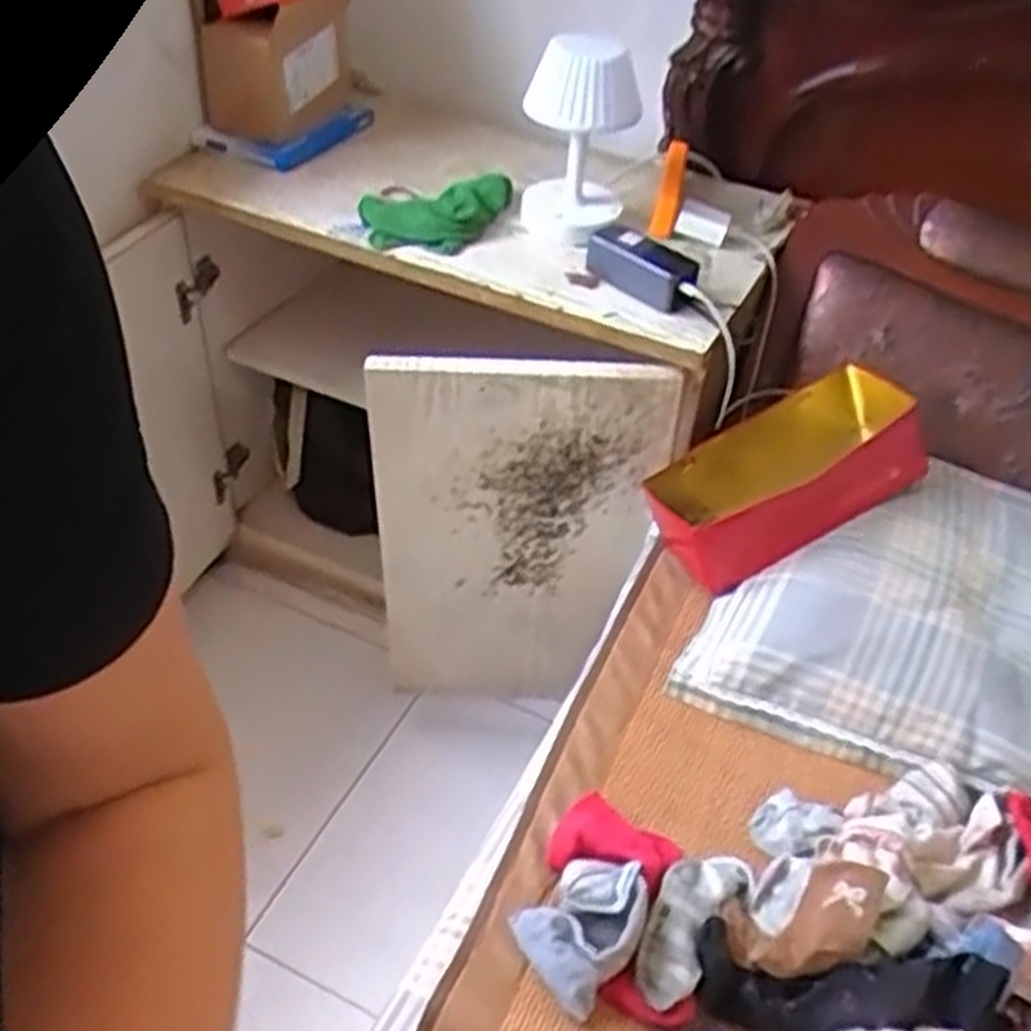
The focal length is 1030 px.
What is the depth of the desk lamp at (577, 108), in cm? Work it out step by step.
Edge pixels: (598, 34), (555, 239)
True span ≈ 24.9 cm
Span in pixels = √((598 − 555)² + (239 − 34)²) = 209 px
Depth = focal length × true span / span in pixels = 1030 × 24.9 / 209 = 122.7 cm
